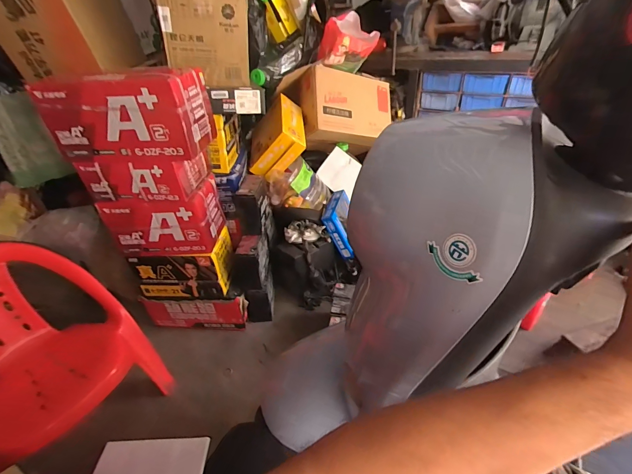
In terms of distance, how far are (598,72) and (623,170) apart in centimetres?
8.4

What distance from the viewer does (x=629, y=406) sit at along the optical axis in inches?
7.40

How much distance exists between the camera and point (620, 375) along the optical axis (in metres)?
0.189

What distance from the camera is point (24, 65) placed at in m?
1.071

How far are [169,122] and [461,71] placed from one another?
1591 millimetres

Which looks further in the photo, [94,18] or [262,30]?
[262,30]

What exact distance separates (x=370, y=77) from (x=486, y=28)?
2.241ft

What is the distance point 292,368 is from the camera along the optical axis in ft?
2.136

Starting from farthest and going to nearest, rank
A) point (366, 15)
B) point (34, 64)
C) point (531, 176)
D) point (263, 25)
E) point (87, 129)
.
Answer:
1. point (366, 15)
2. point (263, 25)
3. point (34, 64)
4. point (87, 129)
5. point (531, 176)

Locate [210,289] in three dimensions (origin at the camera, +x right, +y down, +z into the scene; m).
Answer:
(-0.406, 0.200, 1.221)

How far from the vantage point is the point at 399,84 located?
1934 mm

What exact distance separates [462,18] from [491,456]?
2.179m

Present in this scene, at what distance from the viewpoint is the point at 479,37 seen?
1.702m

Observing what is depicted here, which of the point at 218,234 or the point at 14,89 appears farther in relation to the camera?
the point at 14,89

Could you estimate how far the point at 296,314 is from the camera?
1.395 meters

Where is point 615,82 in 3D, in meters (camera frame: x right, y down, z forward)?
(0.243, -0.125, 0.258)

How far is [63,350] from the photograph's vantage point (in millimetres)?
1030

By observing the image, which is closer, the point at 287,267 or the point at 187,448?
the point at 187,448

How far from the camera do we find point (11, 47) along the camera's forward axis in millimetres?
1069

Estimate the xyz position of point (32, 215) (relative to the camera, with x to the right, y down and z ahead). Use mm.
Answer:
(-1305, -101, 1463)

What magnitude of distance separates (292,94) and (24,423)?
1591 millimetres

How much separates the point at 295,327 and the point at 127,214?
0.784 meters

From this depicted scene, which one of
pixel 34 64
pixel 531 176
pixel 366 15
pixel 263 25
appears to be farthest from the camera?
pixel 366 15
